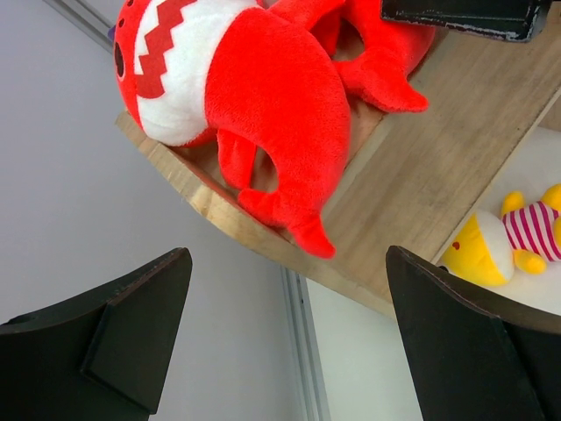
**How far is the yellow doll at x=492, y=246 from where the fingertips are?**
Around 41.6 cm.

